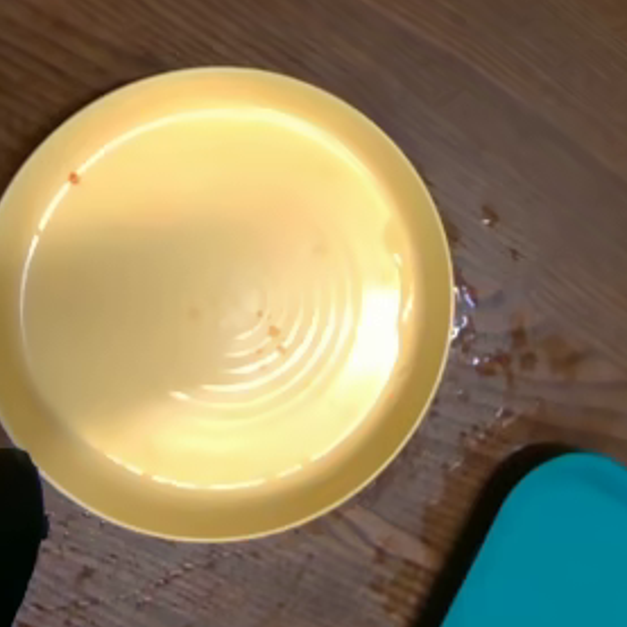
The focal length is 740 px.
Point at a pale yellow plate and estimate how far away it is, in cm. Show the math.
Location: (213, 293)
Endpoints: (212, 69), (212, 542)
Size in pixels = 542 - 69 = 473 px
Real size: about 18.9 cm
Depth = focal length * real size / size in pixels = 740 * 18.9 / 473 = 29.6 cm
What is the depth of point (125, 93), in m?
0.287
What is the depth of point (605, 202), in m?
0.395
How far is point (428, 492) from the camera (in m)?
0.347
